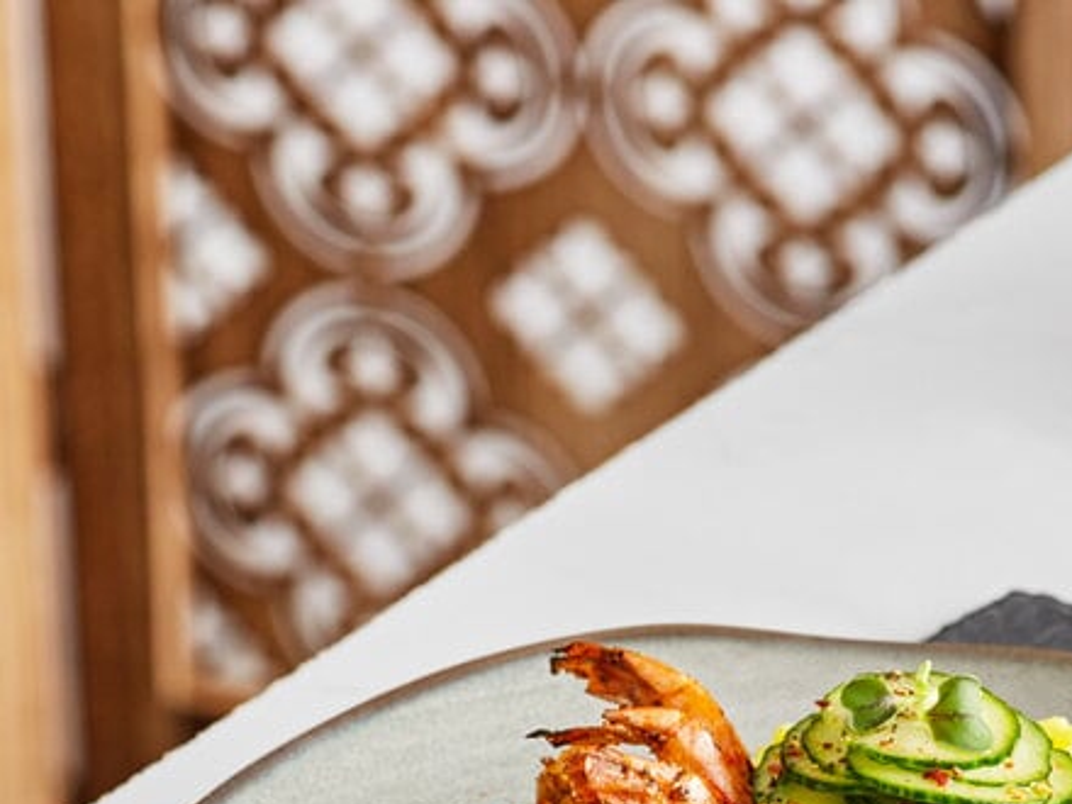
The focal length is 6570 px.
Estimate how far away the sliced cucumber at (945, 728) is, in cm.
142.3
